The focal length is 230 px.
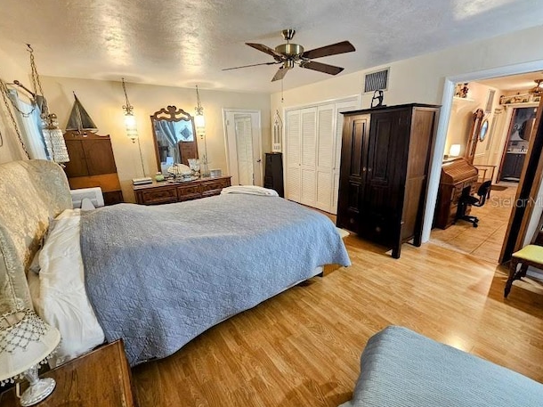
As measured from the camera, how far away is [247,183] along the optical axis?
5.26m

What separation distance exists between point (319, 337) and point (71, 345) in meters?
1.51

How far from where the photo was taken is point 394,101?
3123 millimetres

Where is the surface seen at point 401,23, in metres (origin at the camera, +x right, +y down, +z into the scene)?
(1.09, -1.51, 1.93)

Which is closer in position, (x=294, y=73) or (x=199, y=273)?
(x=199, y=273)

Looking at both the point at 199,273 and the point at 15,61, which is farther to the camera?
the point at 15,61

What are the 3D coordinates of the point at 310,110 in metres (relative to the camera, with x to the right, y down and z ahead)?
(0.72, -1.73, 4.34)

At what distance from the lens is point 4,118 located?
199cm

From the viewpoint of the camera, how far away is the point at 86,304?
4.07 ft

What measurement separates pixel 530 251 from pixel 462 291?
2.14 ft

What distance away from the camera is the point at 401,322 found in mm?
1873

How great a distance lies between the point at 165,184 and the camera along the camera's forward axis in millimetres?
3651

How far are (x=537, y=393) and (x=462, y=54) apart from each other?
2952 mm

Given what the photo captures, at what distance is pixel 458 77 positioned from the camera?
250cm

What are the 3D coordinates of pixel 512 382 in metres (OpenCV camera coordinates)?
(0.95, 0.70, 0.92)

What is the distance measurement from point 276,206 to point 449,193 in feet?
8.99

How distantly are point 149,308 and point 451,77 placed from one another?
3.58 m

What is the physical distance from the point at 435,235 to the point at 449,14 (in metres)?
2.72

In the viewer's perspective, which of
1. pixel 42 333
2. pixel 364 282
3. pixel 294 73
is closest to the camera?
pixel 42 333

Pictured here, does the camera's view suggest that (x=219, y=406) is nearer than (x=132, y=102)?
Yes

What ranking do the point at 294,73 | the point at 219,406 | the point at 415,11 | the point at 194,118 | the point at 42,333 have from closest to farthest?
the point at 42,333, the point at 219,406, the point at 415,11, the point at 294,73, the point at 194,118

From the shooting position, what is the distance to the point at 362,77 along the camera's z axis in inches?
135

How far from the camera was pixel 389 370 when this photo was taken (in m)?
0.97
